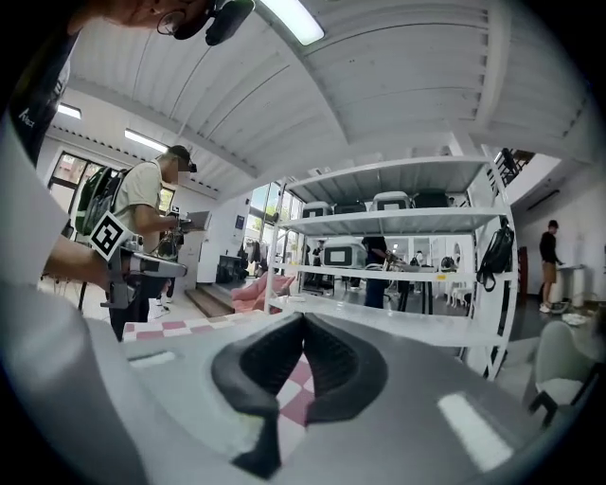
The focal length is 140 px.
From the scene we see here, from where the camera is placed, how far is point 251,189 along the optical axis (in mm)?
3340

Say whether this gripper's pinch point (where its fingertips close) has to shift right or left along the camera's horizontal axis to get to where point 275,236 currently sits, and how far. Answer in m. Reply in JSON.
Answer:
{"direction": "left", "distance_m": 0.275}

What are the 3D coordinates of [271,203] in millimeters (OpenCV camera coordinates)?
(-1404, -1784, 6282)

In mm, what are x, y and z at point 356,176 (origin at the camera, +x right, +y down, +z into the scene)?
(502, -610, 1210)

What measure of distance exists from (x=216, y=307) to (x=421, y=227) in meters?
3.15

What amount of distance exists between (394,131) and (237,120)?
88.91 inches

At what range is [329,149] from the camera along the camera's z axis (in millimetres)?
1982

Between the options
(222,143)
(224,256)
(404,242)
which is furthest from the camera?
(404,242)

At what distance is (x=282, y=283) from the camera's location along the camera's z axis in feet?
6.75

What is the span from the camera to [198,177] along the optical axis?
320.3 centimetres

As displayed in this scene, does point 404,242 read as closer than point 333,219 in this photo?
No

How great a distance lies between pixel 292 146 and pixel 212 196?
10.125 ft

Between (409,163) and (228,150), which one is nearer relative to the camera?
(409,163)

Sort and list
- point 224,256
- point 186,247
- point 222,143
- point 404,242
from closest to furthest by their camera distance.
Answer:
point 222,143 → point 186,247 → point 224,256 → point 404,242

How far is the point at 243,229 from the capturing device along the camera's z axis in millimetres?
4916

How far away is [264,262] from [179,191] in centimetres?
379.2

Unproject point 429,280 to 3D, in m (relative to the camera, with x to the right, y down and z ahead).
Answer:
(0.778, 0.235, 0.690)

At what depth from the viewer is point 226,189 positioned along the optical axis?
3.70 metres

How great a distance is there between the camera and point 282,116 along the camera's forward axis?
159.3cm

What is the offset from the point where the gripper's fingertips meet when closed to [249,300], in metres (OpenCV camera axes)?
(-0.781, 0.819, 1.875)

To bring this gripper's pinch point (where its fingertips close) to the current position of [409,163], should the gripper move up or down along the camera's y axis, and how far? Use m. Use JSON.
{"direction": "up", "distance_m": 0.675}

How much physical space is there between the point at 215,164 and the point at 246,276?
3.58m

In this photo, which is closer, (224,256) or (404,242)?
(224,256)

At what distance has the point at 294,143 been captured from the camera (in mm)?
2104

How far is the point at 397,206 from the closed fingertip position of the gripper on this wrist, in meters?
1.25

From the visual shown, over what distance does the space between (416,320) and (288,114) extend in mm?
2750

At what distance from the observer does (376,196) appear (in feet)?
3.73
